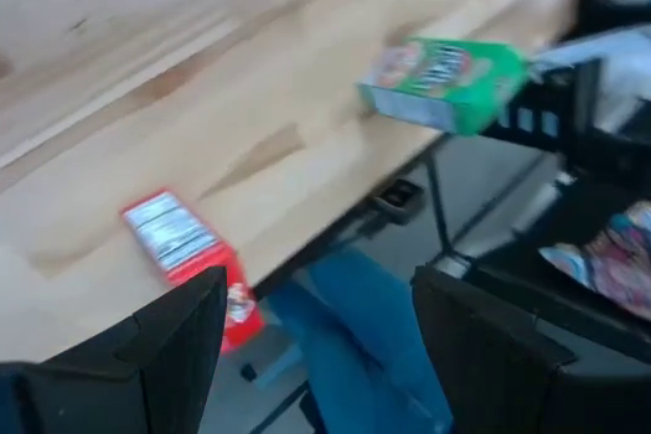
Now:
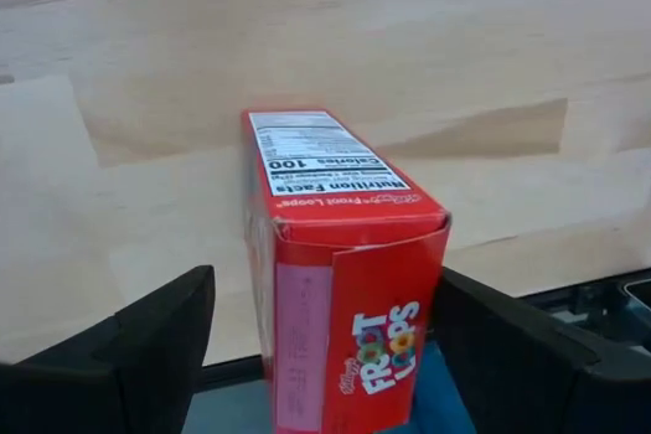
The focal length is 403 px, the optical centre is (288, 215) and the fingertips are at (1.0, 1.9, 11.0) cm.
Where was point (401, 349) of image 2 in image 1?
[242, 300]
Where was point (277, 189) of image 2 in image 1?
[166, 266]
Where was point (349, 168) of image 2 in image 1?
[190, 239]
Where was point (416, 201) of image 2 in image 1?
[221, 247]
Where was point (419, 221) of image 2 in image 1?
[224, 257]
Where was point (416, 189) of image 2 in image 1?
[220, 238]
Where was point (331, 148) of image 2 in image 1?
[179, 228]
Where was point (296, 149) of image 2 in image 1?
[165, 236]
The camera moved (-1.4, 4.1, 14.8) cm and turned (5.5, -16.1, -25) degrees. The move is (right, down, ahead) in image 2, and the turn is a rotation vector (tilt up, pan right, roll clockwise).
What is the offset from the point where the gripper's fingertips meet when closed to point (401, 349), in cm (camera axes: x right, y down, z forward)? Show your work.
In image 1: (242, 300)
Lens distortion: small
With the camera's turn undone = (242, 300) rotated by (-5.5, 16.1, 25) degrees = (312, 336)
Disparity in x = 312 - 401 = -89 px
Pixels from centre = 312 - 288 = 24 px
Depth = (focal length * move right - pixels from centre * move ahead) / disparity = (403 * (-1.4) - 24 * 14.8) / (-89) = (-564.2 - 355.2) / (-89) = -919.4 / (-89) = 10.3 cm
Right of the camera = (x - centre x) * depth / focal length = (401 - 288) * 10.3 / 403 = 2.9 cm
Down from the camera = (y - centre y) * depth / focal length = (349 - 215) * 10.3 / 403 = 3.4 cm
From the fingertips = (right, down, depth) - fingertips = (2.9, 3.4, 10.3) - (1.0, 1.9, 11.0) = (1.9, 1.5, -0.7) cm
Would closing now pinch that exact spot? maybe
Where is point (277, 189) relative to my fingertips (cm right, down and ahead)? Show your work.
In image 1: (166, 266)
Lens distortion: small
With the camera's turn undone = (166, 266) rotated by (-5.5, 16.1, 25) degrees = (261, 271)
Disparity in y = 271 - 189 = 82 px
Pixels from centre = 271 - 215 = 56 px
Depth = (focal length * move down - pixels from centre * move ahead) / disparity = (403 * 4.1 - 56 * 14.8) / 82 = (1652.3 - 828.8) / 82 = 823.5 / 82 = 10.0 cm
Right of the camera = (x - centre x) * depth / focal length = (277 - 288) * 10.0 / 403 = -0.3 cm
Down from the camera = (y - centre y) * depth / focal length = (189 - 215) * 10.0 / 403 = -0.6 cm
From the fingertips = (right, down, depth) - fingertips = (-0.3, -0.6, 10.0) - (1.0, 1.9, 11.0) = (-1.3, -2.5, -1.0) cm
Would closing now pinch that exact spot? no
